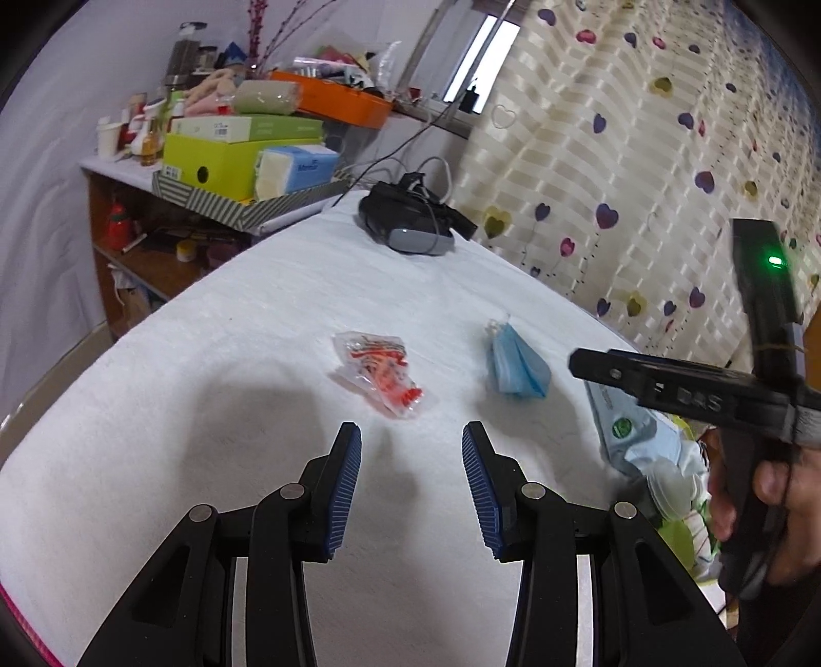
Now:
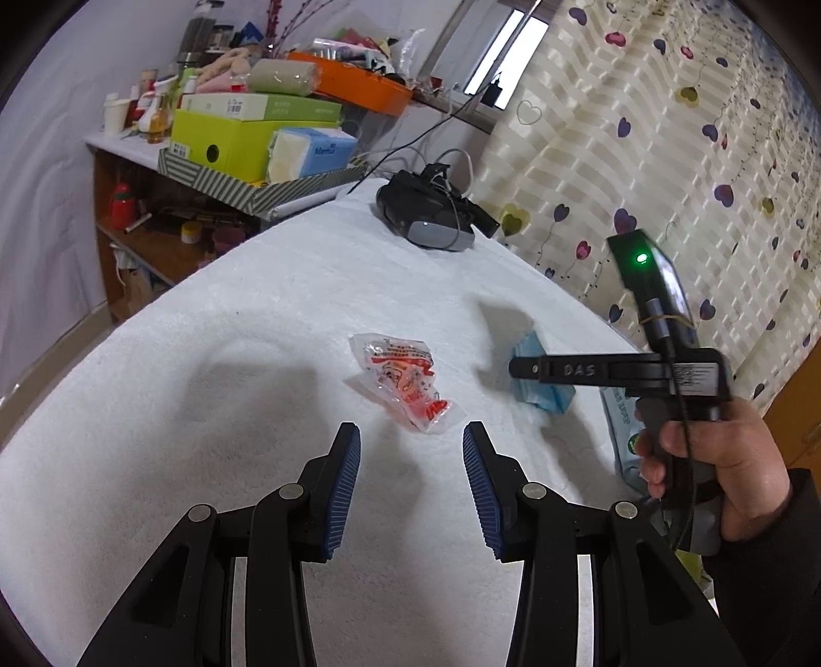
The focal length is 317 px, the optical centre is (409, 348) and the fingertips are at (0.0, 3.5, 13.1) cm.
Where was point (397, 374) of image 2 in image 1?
[374, 366]
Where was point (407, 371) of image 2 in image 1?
[383, 362]
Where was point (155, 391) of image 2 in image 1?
[158, 391]
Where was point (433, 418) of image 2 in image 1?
[408, 405]
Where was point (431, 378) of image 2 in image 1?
[405, 368]
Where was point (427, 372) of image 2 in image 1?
[401, 363]
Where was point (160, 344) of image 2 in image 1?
[161, 347]
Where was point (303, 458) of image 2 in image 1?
[299, 455]
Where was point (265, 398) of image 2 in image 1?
[257, 395]
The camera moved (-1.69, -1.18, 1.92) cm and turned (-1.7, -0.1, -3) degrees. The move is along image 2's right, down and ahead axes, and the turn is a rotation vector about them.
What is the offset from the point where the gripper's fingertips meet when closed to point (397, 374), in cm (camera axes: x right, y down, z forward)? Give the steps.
Same point in image 1: (374, 366)
Lens distortion: small
With the camera's turn undone = (374, 366) rotated by (1.7, 0.1, 3) degrees = (374, 355)
Shift in x = 374 − 397 = -23 px
Pixels from centre = 374 − 409 = -35 px
Depth = (focal length × move right − pixels from centre × move ahead) / shift = (317 × (-1.69) − (-35) × 1.92) / (-23) = (-535.73 − (-67.2)) / (-23) = -468.53 / (-23) = 20.4 cm
Right of the camera = (x − centre x) × depth / focal length = (397 − 409) × 20.4 / 317 = -0.8 cm
Down from the camera = (y − centre y) × depth / focal length = (374 − 348) × 20.4 / 317 = 1.7 cm
Offset = (right, down, depth) − fingertips = (-0.8, 1.7, 20.4) − (0.0, 3.5, 13.1) = (-0.8, -1.8, 7.3) cm
Between the fingers? no
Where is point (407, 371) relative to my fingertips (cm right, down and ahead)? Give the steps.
Same point in image 1: (383, 362)
Lens distortion: small
With the camera's turn undone = (383, 362) rotated by (1.7, 0.1, 3) degrees = (383, 351)
Shift in x = 383 − 407 = -24 px
Pixels from centre = 383 − 409 = -26 px
Depth = (focal length × move right − pixels from centre × move ahead) / shift = (317 × (-1.69) − (-26) × 1.92) / (-24) = (-535.73 − (-49.92)) / (-24) = -485.81 / (-24) = 20.2 cm
Right of the camera = (x − centre x) × depth / focal length = (407 − 409) × 20.2 / 317 = -0.1 cm
Down from the camera = (y − centre y) × depth / focal length = (371 − 348) × 20.2 / 317 = 1.5 cm
Offset = (right, down, depth) − fingertips = (-0.1, 1.5, 20.2) − (0.0, 3.5, 13.1) = (-0.1, -2.0, 7.1) cm
Between the fingers? no
